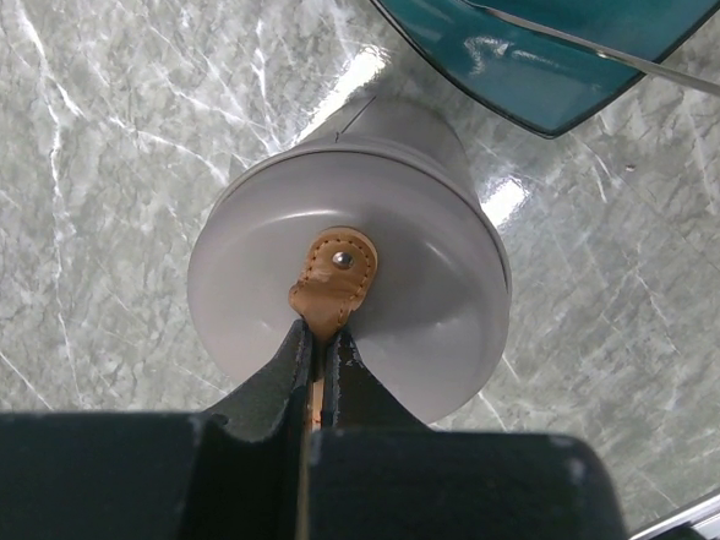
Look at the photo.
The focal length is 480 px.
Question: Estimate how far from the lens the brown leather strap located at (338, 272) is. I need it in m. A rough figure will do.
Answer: 0.13

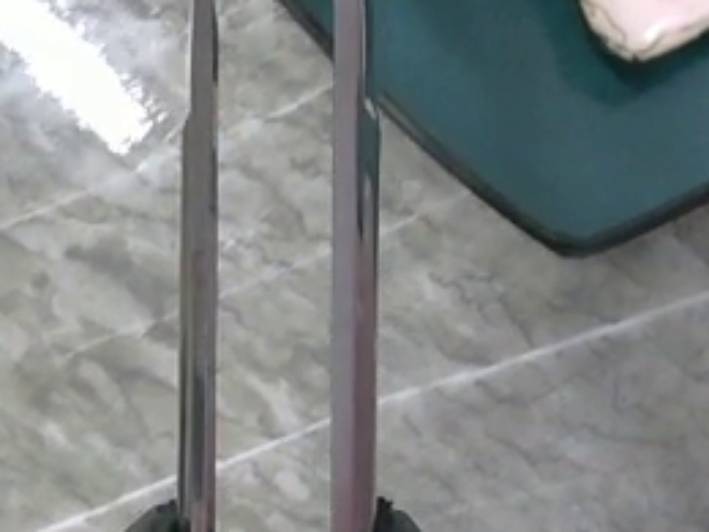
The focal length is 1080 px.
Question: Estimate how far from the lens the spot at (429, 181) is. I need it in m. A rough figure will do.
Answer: 0.25

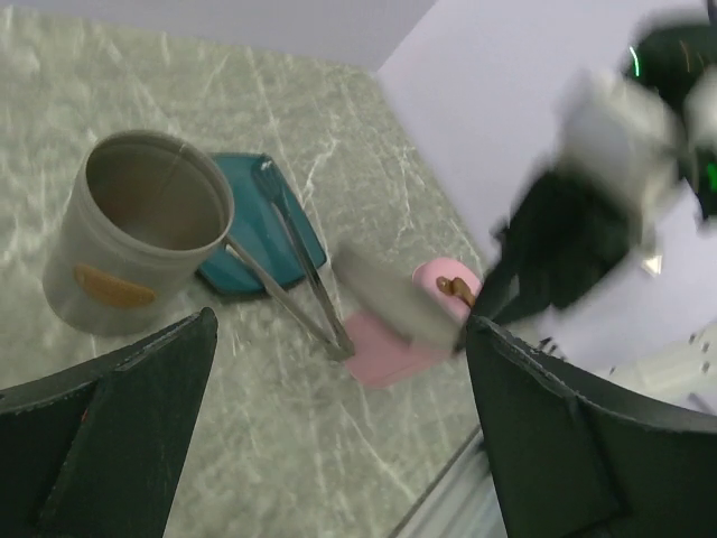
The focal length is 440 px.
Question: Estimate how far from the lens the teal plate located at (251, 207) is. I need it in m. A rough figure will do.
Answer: 0.54

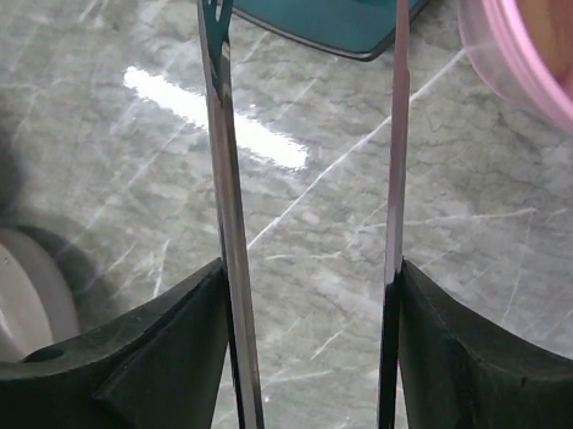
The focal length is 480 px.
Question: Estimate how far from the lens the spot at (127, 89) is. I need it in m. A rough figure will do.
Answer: 0.28

